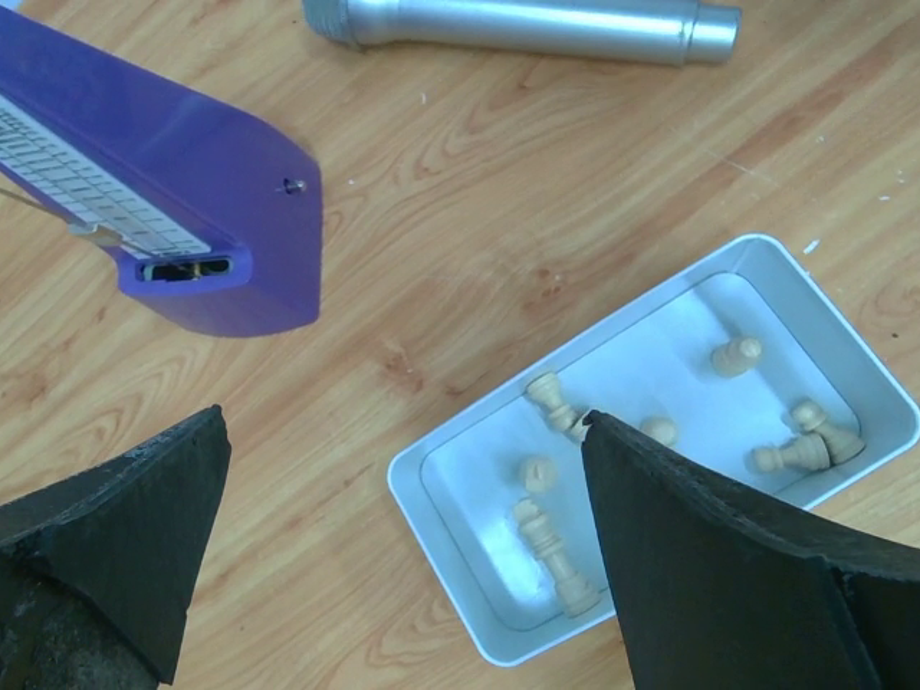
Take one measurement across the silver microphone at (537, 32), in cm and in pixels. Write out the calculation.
Physical size ≈ 22.5 cm
Edge pixels: (316, 32), (738, 32)
Size in the image = 738 - 316 = 422 px
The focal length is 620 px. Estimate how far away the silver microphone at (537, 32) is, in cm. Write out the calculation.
Depth = focal length * physical size / size in the image = 620 * 22.5 / 422 = 33.1 cm
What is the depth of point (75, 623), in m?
0.080
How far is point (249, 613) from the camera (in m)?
0.342
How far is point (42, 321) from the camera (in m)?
0.418
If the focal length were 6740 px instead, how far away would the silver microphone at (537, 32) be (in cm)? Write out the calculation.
Depth = focal length * physical size / size in the image = 6740 * 22.5 / 422 = 359.4 cm
